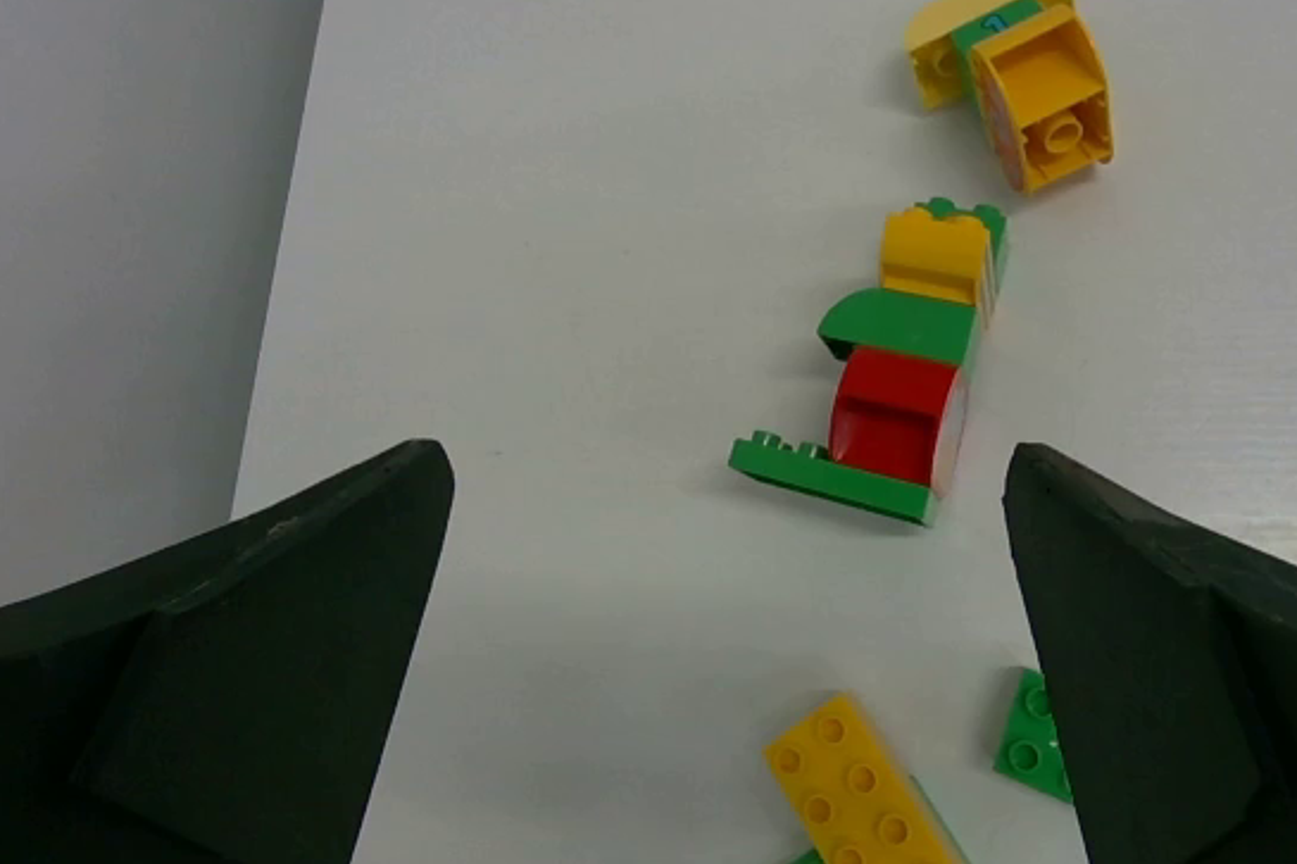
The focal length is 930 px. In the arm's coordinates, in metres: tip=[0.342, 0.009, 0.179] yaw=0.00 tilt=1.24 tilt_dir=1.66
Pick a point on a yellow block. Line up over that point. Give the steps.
Yellow block: pixel (891, 858)
Where the gripper would land: (888, 579)
Gap right in the picture ≈ 0.001 m
Gap up in the picture ≈ -0.082 m
Picture right, in the arm's axes = (cos(yaw), sin(yaw)) = (cos(0.00), sin(0.00)) = (1.000, 0.000)
Picture up, in the arm's axes = (-sin(yaw), cos(yaw)) = (0.000, 1.000)
Move = gap right * picture right + gap up * picture up = 0.001 * (1.000, 0.000) + (-0.082) * (0.000, 1.000) = (0.001, -0.082) m
New position = tip + move = (0.342, 0.009) + (0.001, -0.082) = (0.343, -0.073) m
Distance to move = sqrt(0.001^2 + (-0.082)^2) = 0.082 m
Lined up to begin with (within 0.02 m)? 0.082 >= 0.02, so no
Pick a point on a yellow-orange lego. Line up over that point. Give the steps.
Yellow-orange lego: pixel (929, 255)
Where the gripper would land: (888, 579)
Gap right in the picture ≈ 0.026 m
Gap up in the picture ≈ 0.088 m
Picture right, in the arm's axes = (cos(yaw), sin(yaw)) = (cos(0.00), sin(0.00)) = (1.000, 0.000)
Picture up, in the arm's axes = (-sin(yaw), cos(yaw)) = (0.000, 1.000)
Move = gap right * picture right + gap up * picture up = 0.026 * (1.000, 0.000) + 0.088 * (0.000, 1.000) = (0.026, 0.088) m
New position = tip + move = (0.342, 0.009) + (0.026, 0.088) = (0.368, 0.097) m
Distance to move = sqrt(0.026^2 + 0.088^2) = 0.092 m
Lined up to begin with (within 0.02 m)? 0.092 >= 0.02, so no
